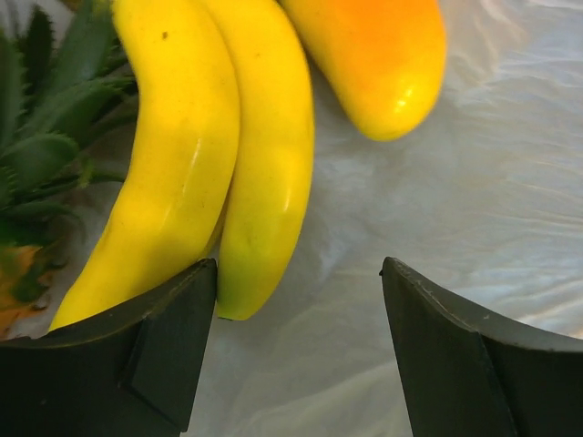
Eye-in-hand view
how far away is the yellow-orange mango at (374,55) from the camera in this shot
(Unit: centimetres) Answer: About 14 centimetres.
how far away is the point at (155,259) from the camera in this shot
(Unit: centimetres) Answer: About 12 centimetres.
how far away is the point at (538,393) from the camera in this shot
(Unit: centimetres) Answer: About 5 centimetres.
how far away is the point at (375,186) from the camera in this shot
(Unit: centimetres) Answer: About 18 centimetres.
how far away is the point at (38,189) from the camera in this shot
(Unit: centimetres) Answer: About 14 centimetres.
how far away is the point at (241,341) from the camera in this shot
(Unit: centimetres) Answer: About 17 centimetres.
